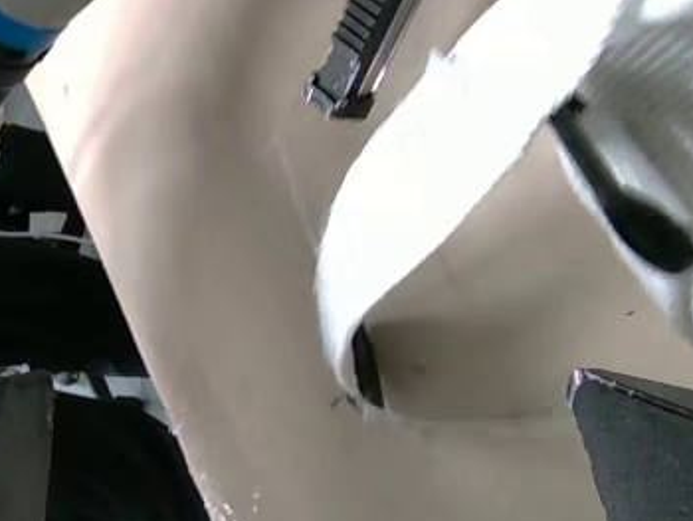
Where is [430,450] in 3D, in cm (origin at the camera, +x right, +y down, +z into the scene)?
(1.6, 3.7, 15.3)

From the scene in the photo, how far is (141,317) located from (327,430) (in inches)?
3.92

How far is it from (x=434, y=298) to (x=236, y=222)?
79 millimetres

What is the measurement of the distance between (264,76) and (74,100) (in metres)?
0.133

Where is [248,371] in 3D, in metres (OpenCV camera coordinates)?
(-0.026, 0.030, 0.205)

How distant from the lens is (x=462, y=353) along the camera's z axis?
5.97 inches

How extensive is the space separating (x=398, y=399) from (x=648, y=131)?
85mm

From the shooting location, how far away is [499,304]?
14.7 cm

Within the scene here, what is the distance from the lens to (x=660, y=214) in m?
0.095

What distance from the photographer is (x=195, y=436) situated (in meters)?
0.220

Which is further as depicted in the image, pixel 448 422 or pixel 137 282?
pixel 137 282

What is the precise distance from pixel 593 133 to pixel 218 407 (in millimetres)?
144

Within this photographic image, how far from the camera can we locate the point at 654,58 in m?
0.085

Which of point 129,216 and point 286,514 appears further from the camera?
point 129,216

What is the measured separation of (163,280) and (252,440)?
0.230ft

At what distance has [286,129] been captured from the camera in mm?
208

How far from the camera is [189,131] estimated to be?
0.244 meters

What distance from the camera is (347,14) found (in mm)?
146

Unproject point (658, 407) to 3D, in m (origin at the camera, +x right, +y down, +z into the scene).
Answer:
(0.032, 0.016, 0.085)

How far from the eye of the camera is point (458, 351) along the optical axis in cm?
15.2
